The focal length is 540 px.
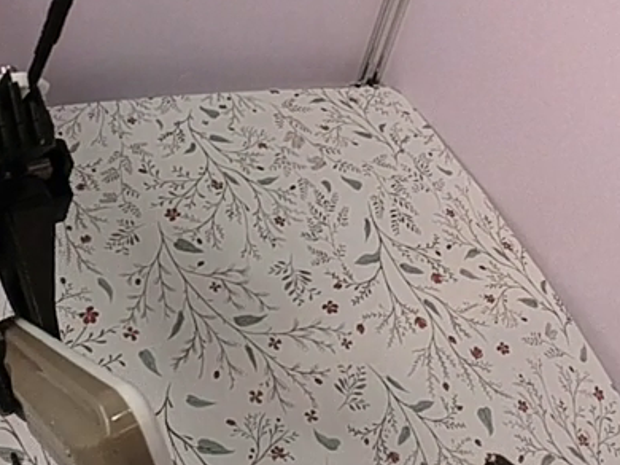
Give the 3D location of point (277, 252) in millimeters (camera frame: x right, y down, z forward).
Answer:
(-37, 22, 610)

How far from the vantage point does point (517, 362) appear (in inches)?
23.24

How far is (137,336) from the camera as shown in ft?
1.617

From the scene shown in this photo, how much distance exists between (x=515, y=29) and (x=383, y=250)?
360 mm

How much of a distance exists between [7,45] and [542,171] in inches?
29.50

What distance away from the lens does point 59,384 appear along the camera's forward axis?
13.8 centimetres

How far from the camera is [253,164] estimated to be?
2.300ft

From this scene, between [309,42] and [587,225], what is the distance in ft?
1.723

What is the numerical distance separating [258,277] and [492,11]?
0.500 meters

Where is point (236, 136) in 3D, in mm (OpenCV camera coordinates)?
(-100, -132, 730)

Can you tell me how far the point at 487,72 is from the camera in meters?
0.744

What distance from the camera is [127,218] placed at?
1.918ft

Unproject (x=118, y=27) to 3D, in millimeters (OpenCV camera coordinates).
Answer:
(-266, -289, 694)

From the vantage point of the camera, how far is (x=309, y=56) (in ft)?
2.936

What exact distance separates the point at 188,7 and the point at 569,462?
76.4 cm

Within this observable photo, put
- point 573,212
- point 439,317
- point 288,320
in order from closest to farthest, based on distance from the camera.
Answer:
1. point 288,320
2. point 439,317
3. point 573,212

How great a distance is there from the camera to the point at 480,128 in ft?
2.561

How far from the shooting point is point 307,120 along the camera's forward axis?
2.612ft

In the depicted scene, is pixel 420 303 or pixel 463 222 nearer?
pixel 420 303

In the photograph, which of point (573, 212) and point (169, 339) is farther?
point (573, 212)

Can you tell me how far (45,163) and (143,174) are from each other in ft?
1.433

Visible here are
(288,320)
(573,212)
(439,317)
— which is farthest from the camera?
(573,212)
